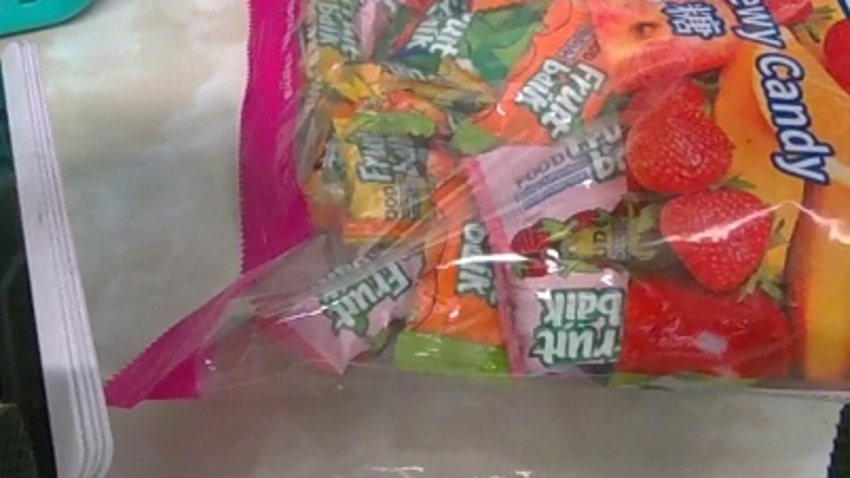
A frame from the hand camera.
Question: how far do my fingers have to go to hit the credit cards at column 13, row 252, each way
Use metres. No need to be exact.
Answer: 0.06 metres left, 0.00 metres up, 0.04 metres forward

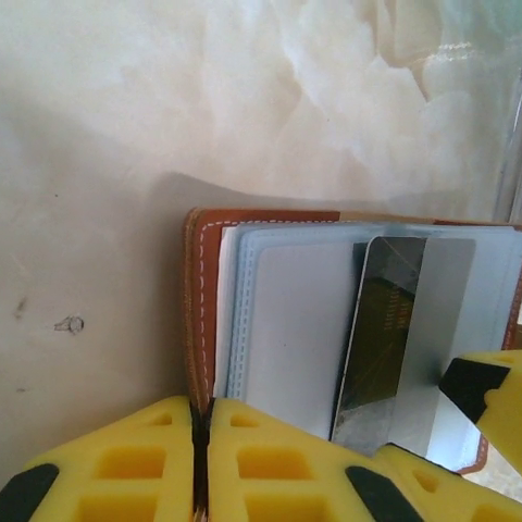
Question: how far do my fingers have to go to hit the card holder at column 293, row 314, each way
Use metres. No need to be exact.
Answer: 0.02 metres right, 0.02 metres up, 0.02 metres forward

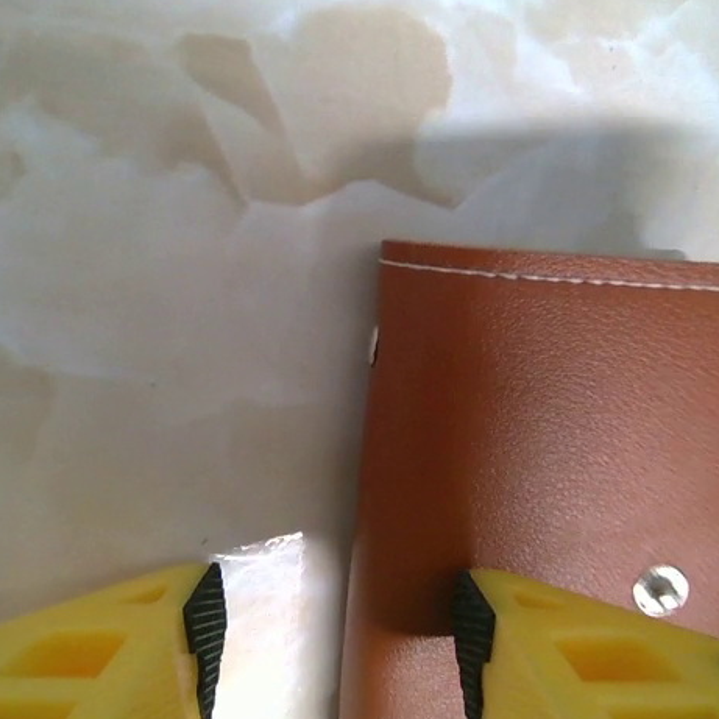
Question: how far do my fingers have to go to hit the brown cover at column 596, row 414, each way
Use metres. No need to be exact.
Answer: 0.04 metres right, 0.03 metres up, 0.01 metres forward

